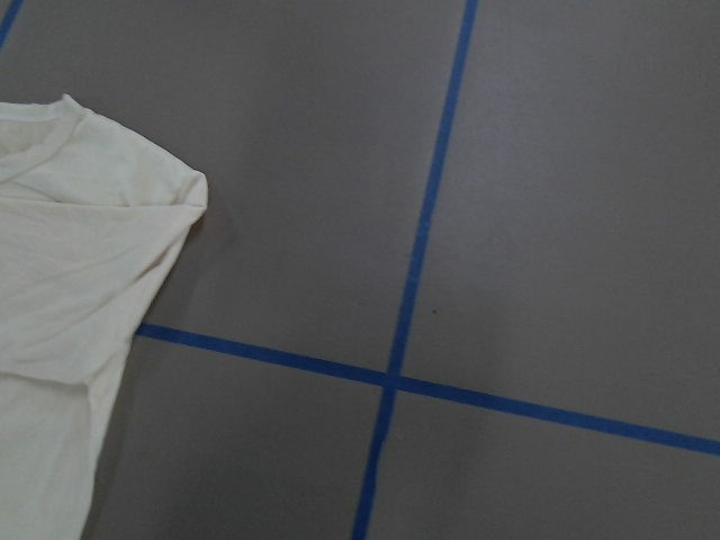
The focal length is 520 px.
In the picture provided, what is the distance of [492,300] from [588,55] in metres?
0.24

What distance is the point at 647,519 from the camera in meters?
0.35

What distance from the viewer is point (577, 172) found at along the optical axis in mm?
418

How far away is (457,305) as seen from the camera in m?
0.39

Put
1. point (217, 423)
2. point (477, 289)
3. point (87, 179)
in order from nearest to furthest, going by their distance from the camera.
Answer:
point (217, 423), point (477, 289), point (87, 179)

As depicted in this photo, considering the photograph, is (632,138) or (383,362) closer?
(383,362)

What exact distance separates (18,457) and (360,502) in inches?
9.47

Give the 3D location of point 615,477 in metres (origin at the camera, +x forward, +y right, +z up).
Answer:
(0.357, 0.175, -0.144)

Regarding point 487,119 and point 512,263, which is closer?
point 512,263

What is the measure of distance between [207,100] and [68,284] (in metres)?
0.18

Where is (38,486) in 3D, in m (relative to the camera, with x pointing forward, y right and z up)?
(0.357, -0.223, -0.151)

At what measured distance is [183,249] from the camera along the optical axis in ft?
1.32

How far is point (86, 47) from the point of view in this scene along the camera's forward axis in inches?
17.85

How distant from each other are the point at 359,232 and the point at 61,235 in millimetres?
233

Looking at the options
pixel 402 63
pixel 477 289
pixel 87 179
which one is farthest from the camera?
pixel 402 63

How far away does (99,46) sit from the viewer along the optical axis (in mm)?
453

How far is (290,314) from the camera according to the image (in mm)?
389

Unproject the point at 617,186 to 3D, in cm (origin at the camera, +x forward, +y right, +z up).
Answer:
(41.5, 20.4, 6.6)

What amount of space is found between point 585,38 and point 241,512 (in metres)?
0.47

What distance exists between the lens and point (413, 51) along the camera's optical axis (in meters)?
0.45

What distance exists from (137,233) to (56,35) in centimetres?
21.4

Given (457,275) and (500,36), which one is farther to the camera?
(500,36)

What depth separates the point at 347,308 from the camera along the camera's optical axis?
390mm
